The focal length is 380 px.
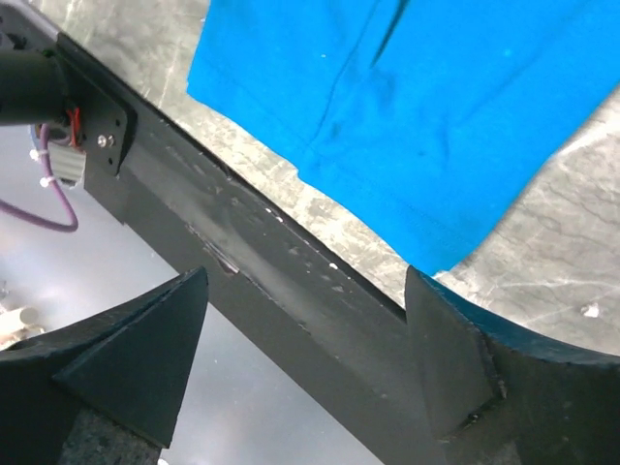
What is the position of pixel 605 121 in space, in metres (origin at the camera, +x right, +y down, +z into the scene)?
(0.129, -0.049, 0.169)

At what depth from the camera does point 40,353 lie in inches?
2.64

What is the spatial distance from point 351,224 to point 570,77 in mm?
138

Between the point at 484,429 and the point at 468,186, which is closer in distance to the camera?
the point at 484,429

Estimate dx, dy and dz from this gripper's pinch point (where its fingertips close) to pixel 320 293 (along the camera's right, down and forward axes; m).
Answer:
(0.007, 0.027, 0.129)

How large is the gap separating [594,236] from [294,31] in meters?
0.197

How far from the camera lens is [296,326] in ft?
0.975

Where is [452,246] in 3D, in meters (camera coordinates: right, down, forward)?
(0.077, 0.009, 0.215)

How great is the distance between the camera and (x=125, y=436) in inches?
3.42

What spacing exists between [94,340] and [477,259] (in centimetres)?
19.5

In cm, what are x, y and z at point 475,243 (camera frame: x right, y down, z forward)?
(8.7, 0.7, 21.0)

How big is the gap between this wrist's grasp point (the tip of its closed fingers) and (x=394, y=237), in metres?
0.097

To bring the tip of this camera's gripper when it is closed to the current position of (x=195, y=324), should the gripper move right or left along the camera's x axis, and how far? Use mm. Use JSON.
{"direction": "left", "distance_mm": 38}

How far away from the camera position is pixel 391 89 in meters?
0.205

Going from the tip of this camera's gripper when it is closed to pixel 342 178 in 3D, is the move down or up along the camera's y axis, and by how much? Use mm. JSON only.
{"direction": "up", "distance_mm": 50}

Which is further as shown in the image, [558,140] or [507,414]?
[558,140]

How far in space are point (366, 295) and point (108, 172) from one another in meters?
0.267

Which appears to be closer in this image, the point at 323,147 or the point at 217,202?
the point at 323,147

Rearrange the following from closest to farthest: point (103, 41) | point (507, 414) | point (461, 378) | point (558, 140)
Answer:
point (507, 414) → point (461, 378) → point (558, 140) → point (103, 41)

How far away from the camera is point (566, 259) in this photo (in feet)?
0.634

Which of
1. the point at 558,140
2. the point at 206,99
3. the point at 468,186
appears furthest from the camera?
the point at 206,99

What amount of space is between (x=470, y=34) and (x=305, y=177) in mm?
117

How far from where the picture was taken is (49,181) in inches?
16.20

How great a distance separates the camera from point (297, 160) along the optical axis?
0.248 meters

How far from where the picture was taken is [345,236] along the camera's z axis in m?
0.256

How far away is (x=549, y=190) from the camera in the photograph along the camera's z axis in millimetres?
188

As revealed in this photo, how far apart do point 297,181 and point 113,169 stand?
0.194 metres
